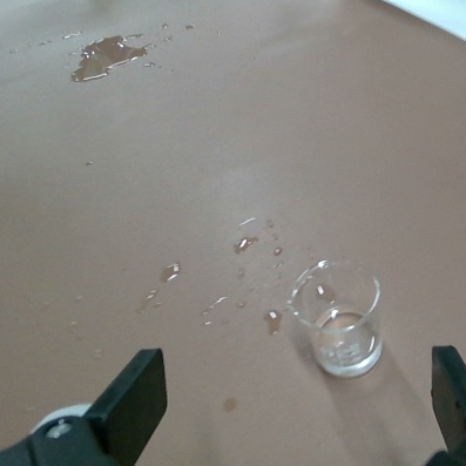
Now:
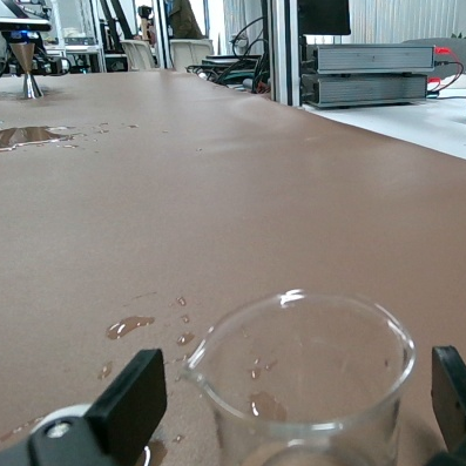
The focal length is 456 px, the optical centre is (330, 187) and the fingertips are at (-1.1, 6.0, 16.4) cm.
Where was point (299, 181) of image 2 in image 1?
[339, 95]
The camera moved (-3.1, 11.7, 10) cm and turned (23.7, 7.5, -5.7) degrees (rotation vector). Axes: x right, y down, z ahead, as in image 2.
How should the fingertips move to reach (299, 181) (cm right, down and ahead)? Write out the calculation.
Same point in image 1: (339, 95)
Lens distortion: small
Corrected for the turn = (339, 95) rotated by (-23.7, -7.5, 5.7) degrees = (278, 285)
Disparity in y = 285 - 181 = 104 px
Pixels from centre = 285 - 187 = 98 px
Depth = (focal length * move down - pixels from centre * move ahead) / disparity = (456 * 11.7 - 98 * 10) / 104 = (5335.2 - 980) / 104 = 4355.2 / 104 = 41.9 cm
Right of the camera = (x - centre x) * depth / focal length = (299 - 330) * 41.9 / 456 = -2.8 cm
Down from the camera = (y - centre y) * depth / focal length = (181 - 187) * 41.9 / 456 = -0.6 cm
From the fingertips = (right, down, depth) - fingertips = (-2.8, -0.6, 41.9) - (-1.1, 6.0, 16.4) = (-1.7, -6.6, 25.5) cm
Is that point where the fingertips would close? no
